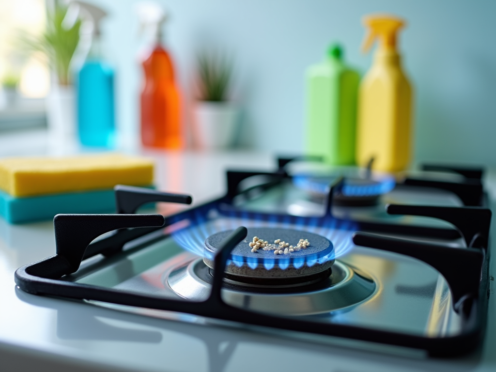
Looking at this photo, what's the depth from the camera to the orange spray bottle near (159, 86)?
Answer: 1503 millimeters
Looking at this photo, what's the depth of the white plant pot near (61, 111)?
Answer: 1646 millimeters
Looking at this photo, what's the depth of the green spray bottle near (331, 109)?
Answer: 1345 millimeters
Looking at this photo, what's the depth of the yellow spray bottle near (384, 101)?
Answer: 1293 millimeters
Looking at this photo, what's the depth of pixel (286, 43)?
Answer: 1495 millimeters
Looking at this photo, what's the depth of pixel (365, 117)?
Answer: 1323 millimeters
